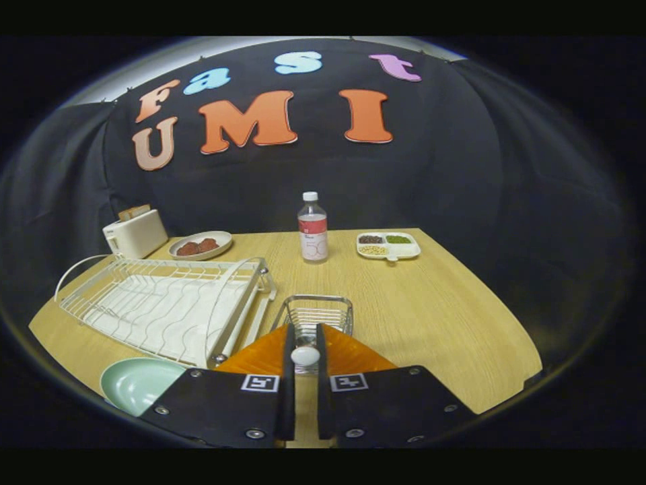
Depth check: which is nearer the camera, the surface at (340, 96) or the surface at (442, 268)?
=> the surface at (442, 268)
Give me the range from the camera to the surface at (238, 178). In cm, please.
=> approximately 64.9 cm
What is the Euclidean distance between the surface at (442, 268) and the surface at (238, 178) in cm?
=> approximately 65.1 cm
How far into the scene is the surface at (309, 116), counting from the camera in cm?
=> approximately 56.4 cm
